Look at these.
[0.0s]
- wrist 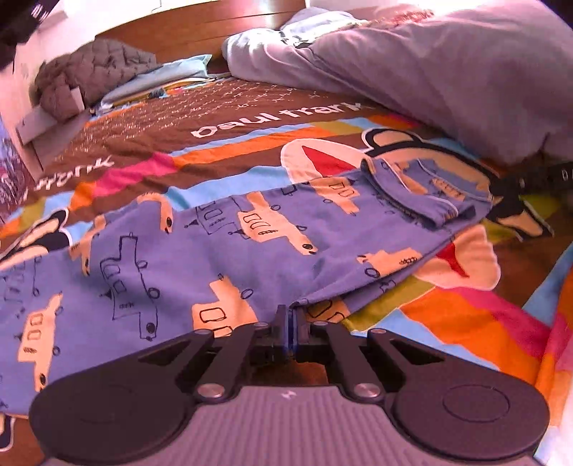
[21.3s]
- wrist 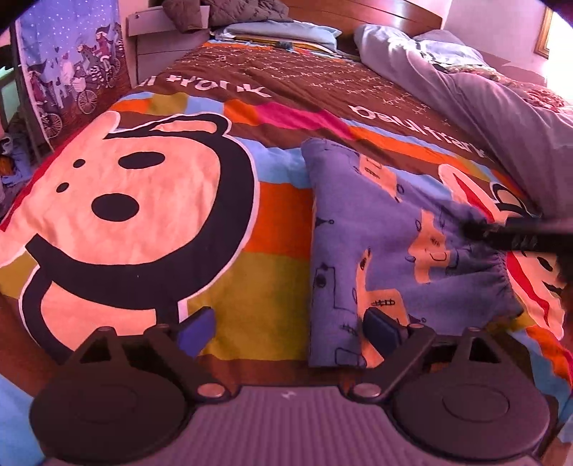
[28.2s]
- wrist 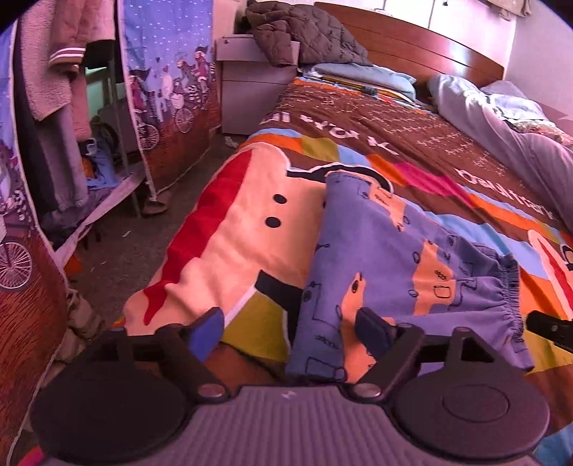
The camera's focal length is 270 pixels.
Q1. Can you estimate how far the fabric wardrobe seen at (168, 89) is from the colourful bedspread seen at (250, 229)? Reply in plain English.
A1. It comes to 0.727 m.

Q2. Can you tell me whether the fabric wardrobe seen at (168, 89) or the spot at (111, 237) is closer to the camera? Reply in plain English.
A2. The fabric wardrobe seen at (168, 89) is the nearer one.

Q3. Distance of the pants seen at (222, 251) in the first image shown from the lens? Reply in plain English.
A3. Depth: 0.208 m.

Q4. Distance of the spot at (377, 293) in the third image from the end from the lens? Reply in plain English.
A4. Looks like 0.166 m.

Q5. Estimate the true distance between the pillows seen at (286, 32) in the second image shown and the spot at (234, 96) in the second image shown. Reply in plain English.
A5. Roughly 1.015 m.

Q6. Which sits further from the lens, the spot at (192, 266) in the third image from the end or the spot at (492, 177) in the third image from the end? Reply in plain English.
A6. The more distant is the spot at (492, 177) in the third image from the end.

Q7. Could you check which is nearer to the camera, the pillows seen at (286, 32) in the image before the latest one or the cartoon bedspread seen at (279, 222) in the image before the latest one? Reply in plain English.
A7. Looks like the cartoon bedspread.

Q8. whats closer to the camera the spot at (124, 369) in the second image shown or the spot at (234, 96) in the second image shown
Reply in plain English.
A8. The spot at (124, 369) in the second image shown, it seems.

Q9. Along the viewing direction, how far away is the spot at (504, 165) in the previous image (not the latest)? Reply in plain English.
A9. Depth: 0.482 m.

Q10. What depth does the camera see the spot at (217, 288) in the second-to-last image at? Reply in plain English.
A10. 0.156 m.

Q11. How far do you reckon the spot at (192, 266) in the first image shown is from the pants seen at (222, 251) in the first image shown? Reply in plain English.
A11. ~0.027 m

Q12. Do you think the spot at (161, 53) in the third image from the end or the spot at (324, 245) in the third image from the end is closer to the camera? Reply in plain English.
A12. Looks like the spot at (324, 245) in the third image from the end.

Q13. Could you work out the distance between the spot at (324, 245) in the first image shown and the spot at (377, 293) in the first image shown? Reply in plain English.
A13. roughly 0.061 m

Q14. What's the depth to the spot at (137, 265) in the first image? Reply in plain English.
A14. Estimated at 0.181 m.

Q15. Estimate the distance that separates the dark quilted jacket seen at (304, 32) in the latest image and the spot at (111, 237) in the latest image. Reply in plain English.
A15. Somewhere around 1.229 m.

